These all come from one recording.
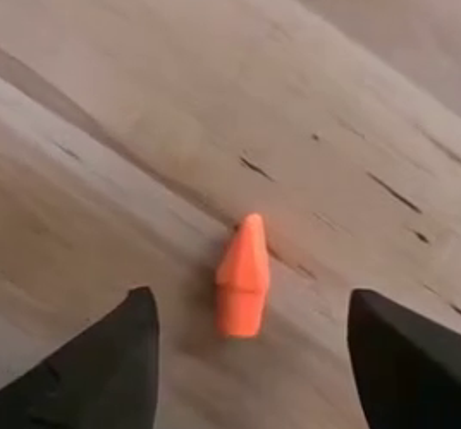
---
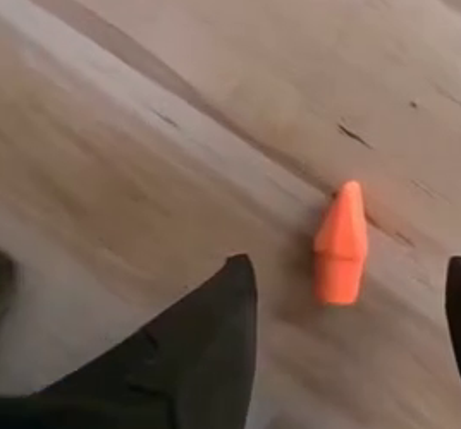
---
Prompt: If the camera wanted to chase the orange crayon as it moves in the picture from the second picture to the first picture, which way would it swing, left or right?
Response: left

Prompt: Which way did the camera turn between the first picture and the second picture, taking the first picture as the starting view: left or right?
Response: left

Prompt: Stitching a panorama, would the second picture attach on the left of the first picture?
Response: yes

